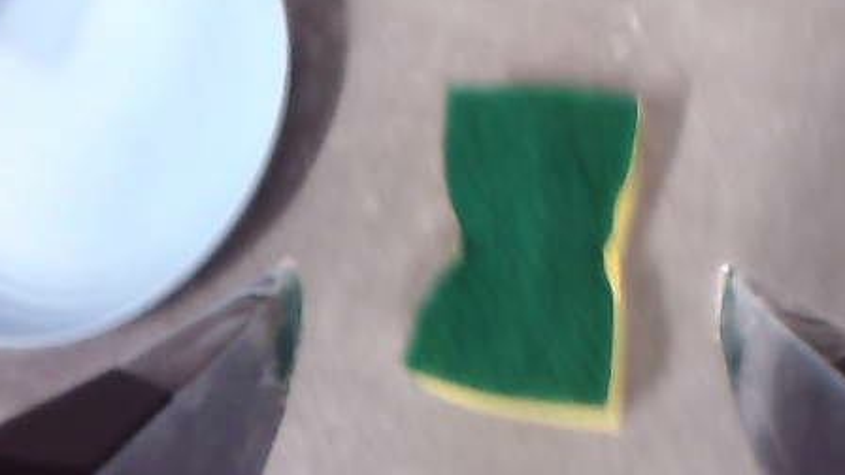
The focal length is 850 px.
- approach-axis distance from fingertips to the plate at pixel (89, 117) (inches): 9
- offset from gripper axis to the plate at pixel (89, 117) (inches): left 7, then down 2
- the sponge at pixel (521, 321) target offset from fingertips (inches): right 0, then down 3, then forward 4
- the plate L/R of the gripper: left
